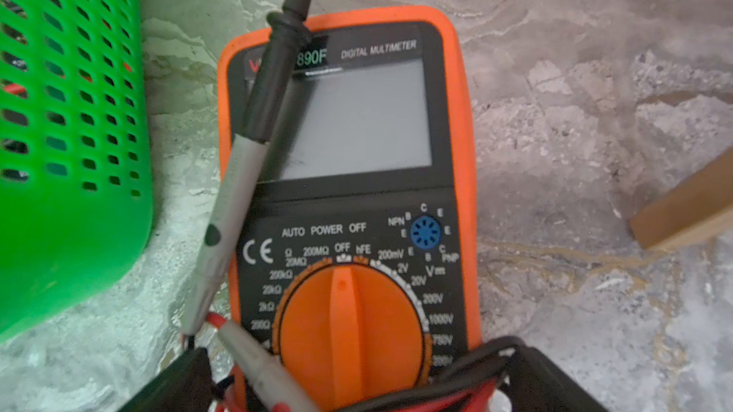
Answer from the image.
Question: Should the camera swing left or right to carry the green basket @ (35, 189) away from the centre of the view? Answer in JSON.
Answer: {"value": "right"}

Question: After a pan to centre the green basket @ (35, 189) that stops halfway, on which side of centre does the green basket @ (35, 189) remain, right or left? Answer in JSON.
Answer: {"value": "left"}

